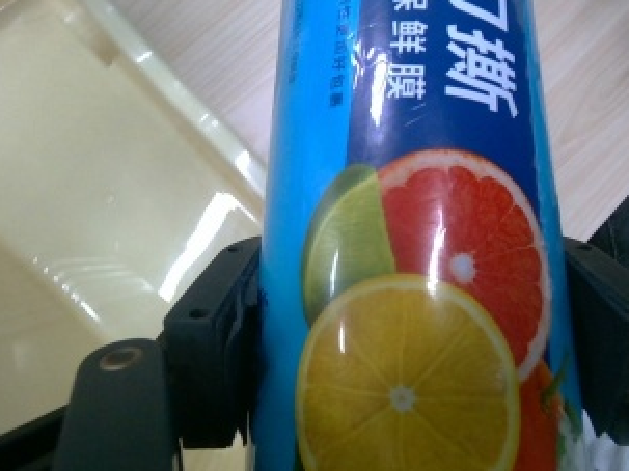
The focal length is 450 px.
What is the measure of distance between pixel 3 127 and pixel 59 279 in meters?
0.11

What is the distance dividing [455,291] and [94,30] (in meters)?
0.35

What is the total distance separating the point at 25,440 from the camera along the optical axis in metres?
0.07

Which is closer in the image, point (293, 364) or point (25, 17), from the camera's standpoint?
point (293, 364)

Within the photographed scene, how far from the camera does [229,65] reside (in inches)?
13.13

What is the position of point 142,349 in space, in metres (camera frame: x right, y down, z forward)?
(-0.026, 0.017, 0.071)

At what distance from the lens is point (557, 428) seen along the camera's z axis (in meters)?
0.06

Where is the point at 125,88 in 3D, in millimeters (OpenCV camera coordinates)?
(-131, -104, 331)

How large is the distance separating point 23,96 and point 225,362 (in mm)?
335

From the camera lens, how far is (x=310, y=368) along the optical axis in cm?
6.8

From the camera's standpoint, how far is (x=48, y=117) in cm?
32.9

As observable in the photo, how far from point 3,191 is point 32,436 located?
0.32 meters

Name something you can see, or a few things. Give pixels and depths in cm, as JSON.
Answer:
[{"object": "tube", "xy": [420, 227], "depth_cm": 6.6}]

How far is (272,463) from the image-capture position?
0.07 metres

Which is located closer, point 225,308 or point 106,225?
point 225,308

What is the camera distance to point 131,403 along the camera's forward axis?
0.198 ft

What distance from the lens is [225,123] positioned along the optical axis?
0.33 m
